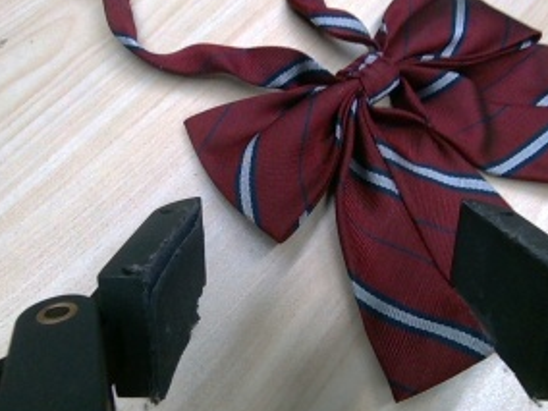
camera distance: the point at column 477, row 141 less than the point at column 537, row 12?
Yes.

hey which is further back, the point at column 471, row 159 or the point at column 354, row 6
The point at column 354, row 6.

Give me the difference in range between the point at column 323, row 305 and the point at column 467, row 230, the first being farther. Round it.
4 cm.

What's the distance to the point at column 541, row 41 from the camera position? Round it.
16 cm.

Give the 3D distance separating the point at column 354, row 6 and the point at column 323, row 305. Round it.
12 cm.

